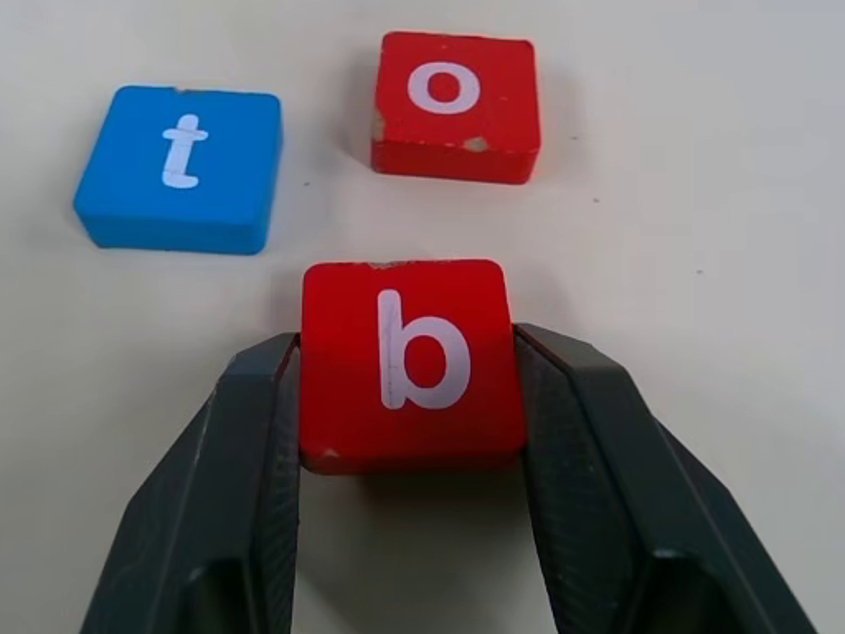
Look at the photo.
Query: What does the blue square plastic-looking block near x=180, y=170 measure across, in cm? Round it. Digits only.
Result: 3
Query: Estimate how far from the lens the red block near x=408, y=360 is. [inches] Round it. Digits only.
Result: 4
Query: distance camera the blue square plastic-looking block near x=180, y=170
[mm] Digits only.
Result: 109
